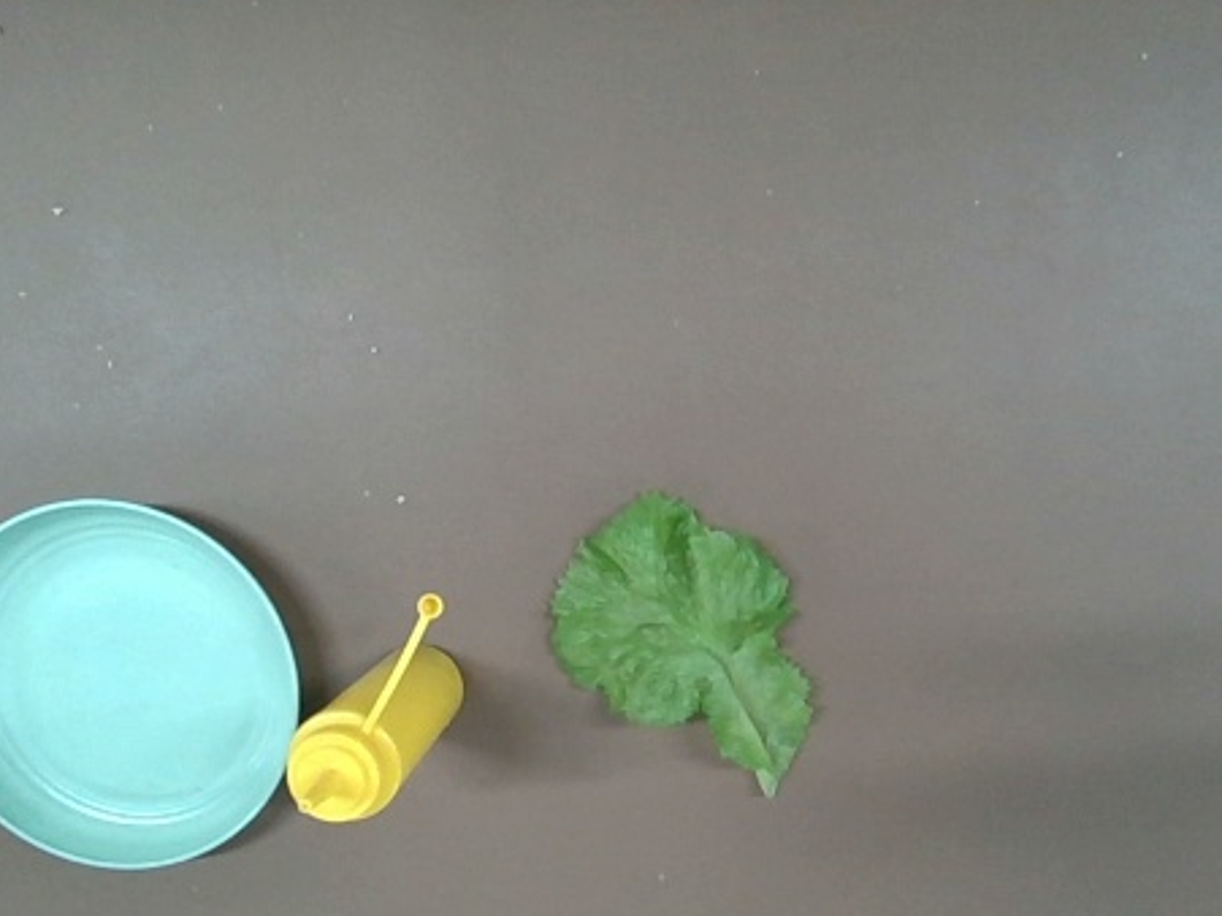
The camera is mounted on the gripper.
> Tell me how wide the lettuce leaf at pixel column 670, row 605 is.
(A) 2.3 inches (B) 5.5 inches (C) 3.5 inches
(B)
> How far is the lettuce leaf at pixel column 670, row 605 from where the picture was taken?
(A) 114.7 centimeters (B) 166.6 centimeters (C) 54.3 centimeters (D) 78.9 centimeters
(C)
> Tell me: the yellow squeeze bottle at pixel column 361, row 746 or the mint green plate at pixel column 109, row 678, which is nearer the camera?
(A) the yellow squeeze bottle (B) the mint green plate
(A)
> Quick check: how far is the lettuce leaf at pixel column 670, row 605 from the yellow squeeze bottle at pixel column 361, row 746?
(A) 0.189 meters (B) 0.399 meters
(A)
